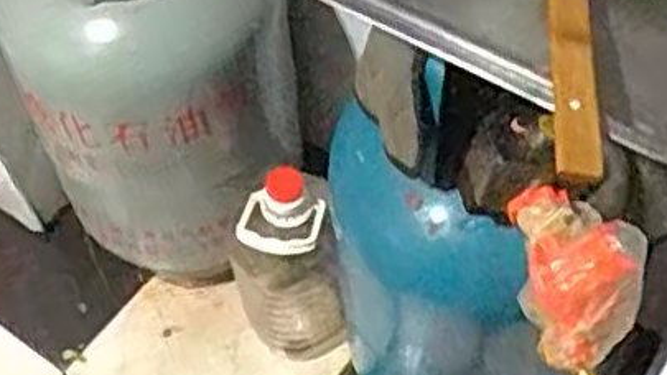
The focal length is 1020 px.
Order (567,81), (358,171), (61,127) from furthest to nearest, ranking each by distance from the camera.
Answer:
(61,127)
(358,171)
(567,81)

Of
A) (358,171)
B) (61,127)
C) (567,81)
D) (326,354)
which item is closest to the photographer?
(567,81)

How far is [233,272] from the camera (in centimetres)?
143.8

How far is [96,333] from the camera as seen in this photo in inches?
56.41

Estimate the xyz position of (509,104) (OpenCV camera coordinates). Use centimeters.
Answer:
(14.0, -6.6, 80.7)

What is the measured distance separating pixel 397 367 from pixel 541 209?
0.471 meters

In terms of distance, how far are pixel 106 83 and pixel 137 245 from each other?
0.241 metres

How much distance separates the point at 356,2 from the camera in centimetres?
79.3

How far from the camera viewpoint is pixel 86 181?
1.232 metres

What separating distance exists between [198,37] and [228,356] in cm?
46.6

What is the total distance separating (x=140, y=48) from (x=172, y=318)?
1.437ft

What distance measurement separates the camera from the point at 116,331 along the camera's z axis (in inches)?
55.60

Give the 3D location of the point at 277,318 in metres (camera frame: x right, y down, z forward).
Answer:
(-0.075, 0.177, 1.396)

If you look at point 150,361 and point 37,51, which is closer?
point 37,51

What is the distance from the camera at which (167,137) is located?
44.50 inches

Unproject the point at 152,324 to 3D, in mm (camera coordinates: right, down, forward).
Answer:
(-247, 187, 1418)

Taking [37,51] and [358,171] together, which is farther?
[37,51]

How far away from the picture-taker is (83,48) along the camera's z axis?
45.05 inches

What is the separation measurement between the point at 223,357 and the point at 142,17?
1.677ft

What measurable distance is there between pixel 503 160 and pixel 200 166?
0.496 m

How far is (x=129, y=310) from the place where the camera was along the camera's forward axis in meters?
1.427

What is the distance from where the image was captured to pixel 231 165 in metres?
1.205

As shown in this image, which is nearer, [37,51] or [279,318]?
[37,51]
